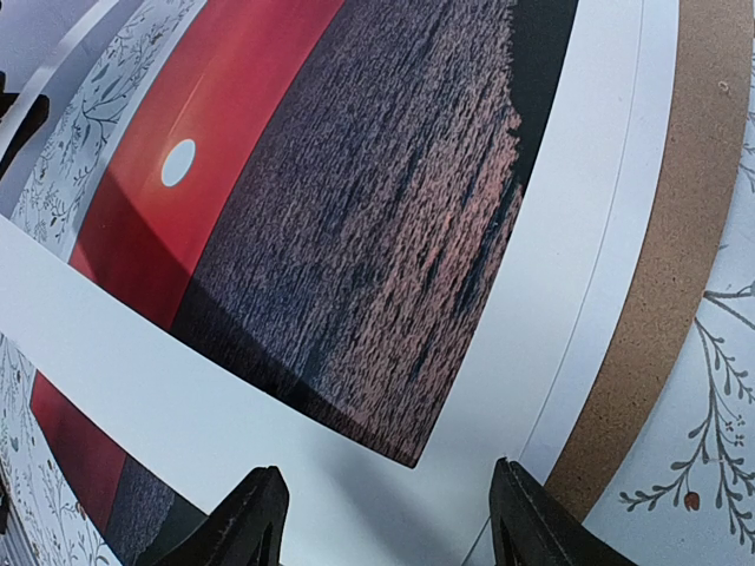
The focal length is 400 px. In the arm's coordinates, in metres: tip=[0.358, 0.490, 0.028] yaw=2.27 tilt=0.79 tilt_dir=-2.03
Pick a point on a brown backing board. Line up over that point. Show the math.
Brown backing board: at (709, 132)
Where the gripper would land: (403, 476)
Error right in the image ≈ 0.108 m
Error up in the image ≈ 0.092 m
Image right, in the arm's axes = (cos(yaw), sin(yaw)) = (cos(2.27), sin(2.27)) = (-0.644, 0.765)
Image up, in the arm's axes = (-sin(yaw), cos(yaw)) = (-0.765, -0.644)
Move = error right × image right + error up × image up = 0.108 × (-0.644, 0.765) + 0.092 × (-0.765, -0.644) = (-0.140, 0.023) m
Goal = tip + move = (0.358, 0.490) + (-0.140, 0.023) = (0.218, 0.513) m
Distance to move = √((-0.140)² + 0.023²) = 0.142 m
Already lined up (within 0.02 m)? 0.142 ≥ 0.02, so no
